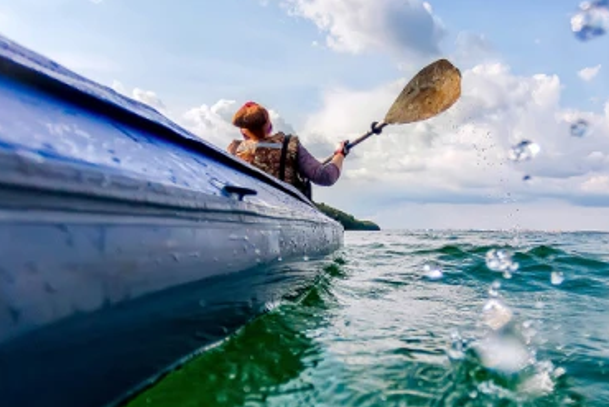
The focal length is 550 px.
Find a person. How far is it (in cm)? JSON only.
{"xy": [280, 152], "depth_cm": 301.0}
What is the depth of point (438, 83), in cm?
371.8
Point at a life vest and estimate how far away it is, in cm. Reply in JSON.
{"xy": [274, 159], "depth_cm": 302.6}
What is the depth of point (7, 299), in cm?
93.6
